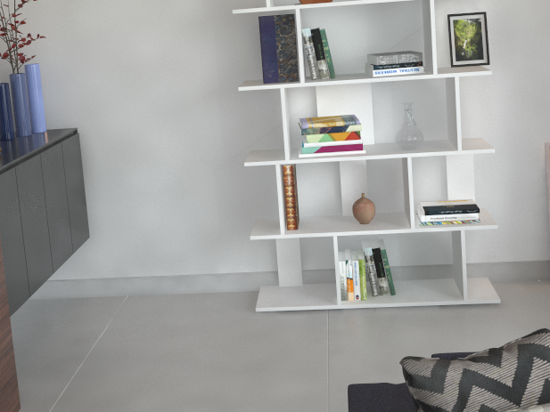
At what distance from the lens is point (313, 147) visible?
146 inches

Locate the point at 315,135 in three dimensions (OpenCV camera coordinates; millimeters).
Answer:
(188, -330, 3687)

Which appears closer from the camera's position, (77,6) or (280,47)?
(280,47)

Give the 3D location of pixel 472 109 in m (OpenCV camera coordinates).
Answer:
(0.97, -0.47, 3.88)

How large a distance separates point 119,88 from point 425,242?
1.74m

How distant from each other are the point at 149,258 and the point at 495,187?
1.81 m

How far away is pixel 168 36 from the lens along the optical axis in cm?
388

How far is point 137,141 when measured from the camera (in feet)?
13.2

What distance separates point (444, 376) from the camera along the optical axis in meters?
1.74

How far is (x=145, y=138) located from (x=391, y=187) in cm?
128

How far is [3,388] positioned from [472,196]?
2.32m

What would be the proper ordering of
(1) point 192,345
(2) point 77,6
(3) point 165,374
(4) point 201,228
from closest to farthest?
(3) point 165,374
(1) point 192,345
(2) point 77,6
(4) point 201,228

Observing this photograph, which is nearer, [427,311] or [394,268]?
[427,311]

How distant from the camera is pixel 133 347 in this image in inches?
142

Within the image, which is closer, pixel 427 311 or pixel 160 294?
pixel 427 311

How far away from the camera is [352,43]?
3830mm

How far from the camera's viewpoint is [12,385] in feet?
10.0

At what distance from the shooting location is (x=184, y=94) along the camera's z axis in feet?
13.0

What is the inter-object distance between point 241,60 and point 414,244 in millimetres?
1283

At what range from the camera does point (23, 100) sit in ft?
12.4

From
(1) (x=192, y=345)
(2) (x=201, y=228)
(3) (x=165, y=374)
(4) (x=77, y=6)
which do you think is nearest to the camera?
(3) (x=165, y=374)

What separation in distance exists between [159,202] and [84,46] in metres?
0.89

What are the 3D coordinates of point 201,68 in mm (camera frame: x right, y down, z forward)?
(-373, -694, 3909)
